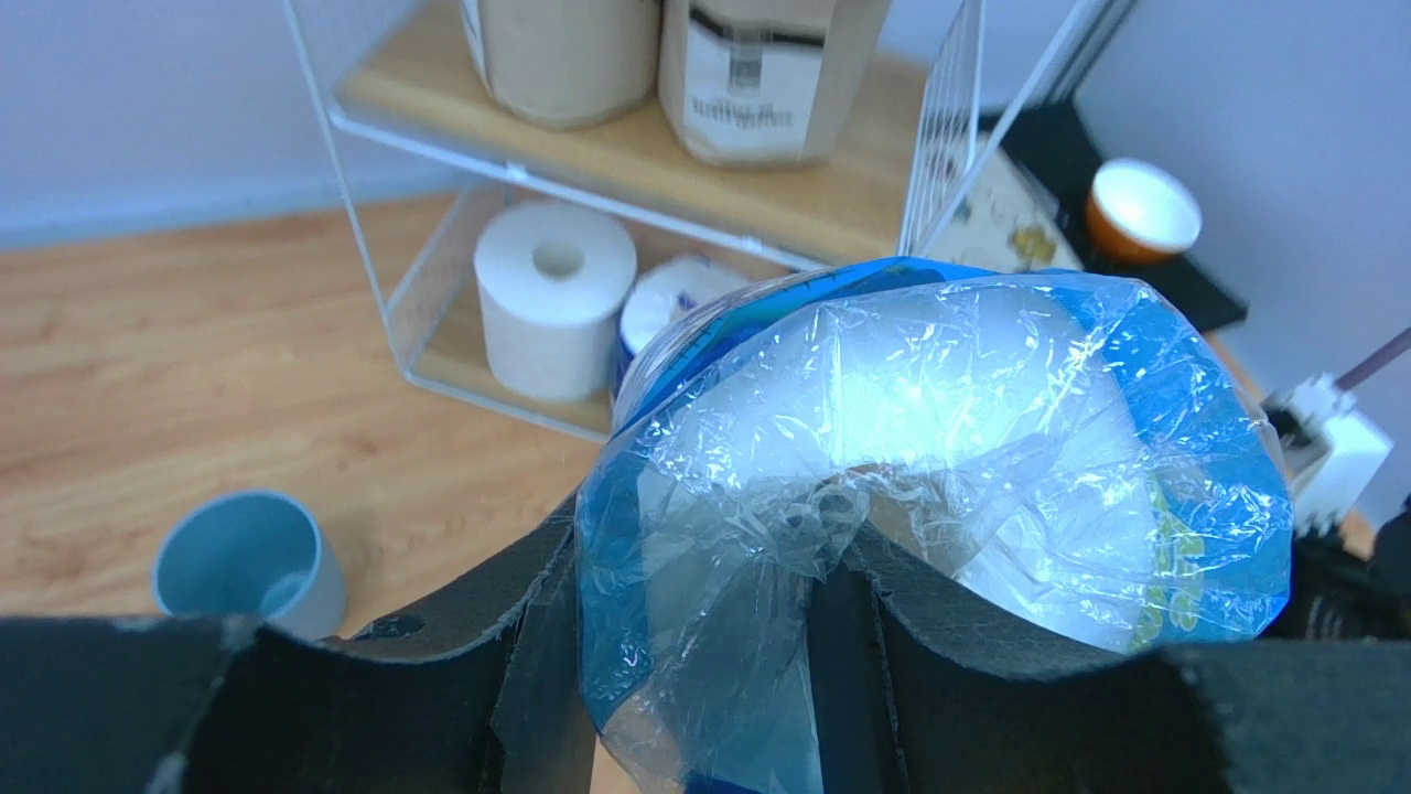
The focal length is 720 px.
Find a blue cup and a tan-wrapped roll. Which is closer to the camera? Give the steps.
Blue cup: at (247, 560), depth ≈ 43.0 cm
Tan-wrapped roll: at (566, 51), depth ≈ 31.9 cm
Compare the depths: 31.9 < 43.0
Closer to the camera: tan-wrapped roll
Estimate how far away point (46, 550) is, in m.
0.449
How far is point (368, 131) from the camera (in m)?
0.354
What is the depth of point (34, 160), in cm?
53.4
